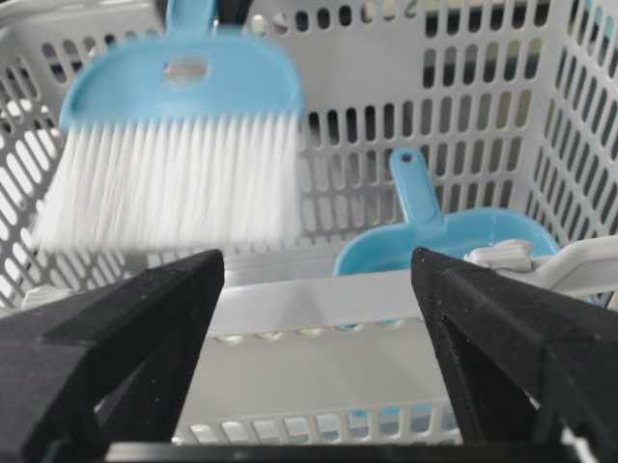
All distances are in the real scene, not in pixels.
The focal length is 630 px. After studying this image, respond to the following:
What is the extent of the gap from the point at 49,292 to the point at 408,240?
0.857ft

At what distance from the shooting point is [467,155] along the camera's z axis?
19.12 inches

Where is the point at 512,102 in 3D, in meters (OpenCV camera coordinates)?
(0.153, -0.102, 0.462)

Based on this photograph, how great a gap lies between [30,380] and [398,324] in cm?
16.7

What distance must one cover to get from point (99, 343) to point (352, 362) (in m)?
0.174

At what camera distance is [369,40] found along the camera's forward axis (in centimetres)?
43.1

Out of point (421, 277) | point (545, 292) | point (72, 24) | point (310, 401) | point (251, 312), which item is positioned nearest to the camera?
point (545, 292)

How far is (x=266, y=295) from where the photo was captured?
218 millimetres

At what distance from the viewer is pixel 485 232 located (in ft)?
1.305

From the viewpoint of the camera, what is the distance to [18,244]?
0.405 m

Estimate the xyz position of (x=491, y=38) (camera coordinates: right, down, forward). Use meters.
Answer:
(0.128, -0.140, 0.432)

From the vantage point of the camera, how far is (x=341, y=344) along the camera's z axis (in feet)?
0.791

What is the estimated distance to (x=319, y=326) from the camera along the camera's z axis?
0.689 ft

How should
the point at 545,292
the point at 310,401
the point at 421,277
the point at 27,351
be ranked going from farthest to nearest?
the point at 310,401 > the point at 421,277 > the point at 545,292 > the point at 27,351

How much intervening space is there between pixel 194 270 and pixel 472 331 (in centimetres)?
5.7

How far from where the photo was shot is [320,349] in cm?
24.3

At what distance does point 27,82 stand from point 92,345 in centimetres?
41.4

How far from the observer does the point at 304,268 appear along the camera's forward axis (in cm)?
48.9

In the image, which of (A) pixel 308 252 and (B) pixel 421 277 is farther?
(A) pixel 308 252

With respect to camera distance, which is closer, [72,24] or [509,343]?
[509,343]

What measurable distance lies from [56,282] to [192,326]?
0.331 metres

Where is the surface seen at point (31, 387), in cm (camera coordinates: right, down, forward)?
(-3.5, 1.9, 7.9)
